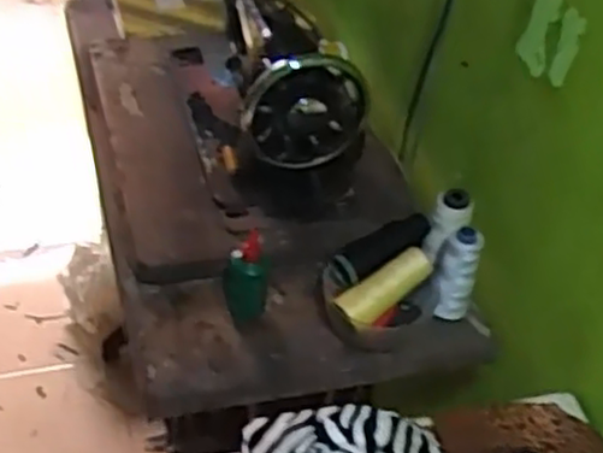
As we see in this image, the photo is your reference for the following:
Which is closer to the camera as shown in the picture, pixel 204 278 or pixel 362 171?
pixel 204 278

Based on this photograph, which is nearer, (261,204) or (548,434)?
(548,434)

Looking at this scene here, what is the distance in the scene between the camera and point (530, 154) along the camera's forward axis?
3.384ft

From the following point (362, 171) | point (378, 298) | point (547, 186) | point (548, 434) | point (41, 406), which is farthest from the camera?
point (41, 406)

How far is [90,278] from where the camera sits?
1.760 meters

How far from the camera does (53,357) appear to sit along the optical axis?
1775 mm

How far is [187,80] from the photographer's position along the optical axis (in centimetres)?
125.6

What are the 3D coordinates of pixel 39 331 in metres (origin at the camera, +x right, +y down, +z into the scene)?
(-0.558, 0.223, 1.819)

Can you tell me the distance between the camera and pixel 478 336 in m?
0.969

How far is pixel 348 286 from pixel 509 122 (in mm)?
288

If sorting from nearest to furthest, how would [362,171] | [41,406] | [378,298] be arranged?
[378,298]
[362,171]
[41,406]

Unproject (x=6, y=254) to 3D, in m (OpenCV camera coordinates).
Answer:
(-0.678, 0.064, 1.971)

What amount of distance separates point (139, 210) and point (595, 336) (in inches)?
20.68

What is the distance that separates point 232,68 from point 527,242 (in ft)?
1.573

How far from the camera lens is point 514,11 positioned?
95.8 cm

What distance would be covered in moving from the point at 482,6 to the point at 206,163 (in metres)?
0.381

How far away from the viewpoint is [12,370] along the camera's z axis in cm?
172.8

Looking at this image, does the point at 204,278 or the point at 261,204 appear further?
the point at 261,204

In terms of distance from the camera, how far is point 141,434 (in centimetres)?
161.7

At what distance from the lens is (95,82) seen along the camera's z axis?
1207 mm

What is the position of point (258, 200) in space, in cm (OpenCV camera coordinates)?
(-5.4, -3.2, 108.7)

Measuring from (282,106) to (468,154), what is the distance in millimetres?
286

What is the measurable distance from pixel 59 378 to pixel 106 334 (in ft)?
0.434
